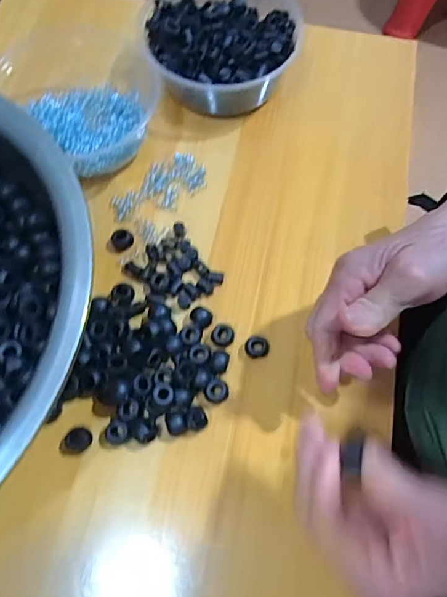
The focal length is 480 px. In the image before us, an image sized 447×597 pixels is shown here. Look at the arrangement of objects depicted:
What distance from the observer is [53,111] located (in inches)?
16.72

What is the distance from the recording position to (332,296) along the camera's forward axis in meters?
0.29

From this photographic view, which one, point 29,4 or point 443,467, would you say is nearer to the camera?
point 443,467

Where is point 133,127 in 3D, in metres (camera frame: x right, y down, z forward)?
(-0.076, -0.145, 0.411)

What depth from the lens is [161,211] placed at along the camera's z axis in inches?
16.36

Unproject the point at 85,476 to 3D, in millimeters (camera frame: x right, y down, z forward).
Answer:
(-93, 121, 349)

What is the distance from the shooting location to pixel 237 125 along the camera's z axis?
0.44 meters

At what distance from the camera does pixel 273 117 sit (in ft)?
1.47

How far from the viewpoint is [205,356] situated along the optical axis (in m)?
0.36

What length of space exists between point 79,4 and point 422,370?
50.4cm

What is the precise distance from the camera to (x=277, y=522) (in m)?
0.34

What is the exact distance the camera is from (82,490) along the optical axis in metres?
0.35

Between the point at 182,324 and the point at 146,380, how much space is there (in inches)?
2.02

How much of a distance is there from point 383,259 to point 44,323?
0.711 feet

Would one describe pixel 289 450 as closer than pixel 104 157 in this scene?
Yes

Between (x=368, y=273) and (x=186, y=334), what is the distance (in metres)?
0.15

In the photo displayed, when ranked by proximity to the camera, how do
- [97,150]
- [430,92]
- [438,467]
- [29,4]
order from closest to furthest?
[438,467] < [97,150] < [29,4] < [430,92]

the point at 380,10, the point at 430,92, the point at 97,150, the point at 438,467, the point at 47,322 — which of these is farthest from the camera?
the point at 380,10

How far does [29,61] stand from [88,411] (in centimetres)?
33.7

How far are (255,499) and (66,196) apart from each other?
0.785 ft

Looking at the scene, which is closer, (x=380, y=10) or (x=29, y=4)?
(x=29, y=4)

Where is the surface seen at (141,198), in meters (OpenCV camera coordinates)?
(-0.070, -0.087, 0.419)

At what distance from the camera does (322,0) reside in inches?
50.09
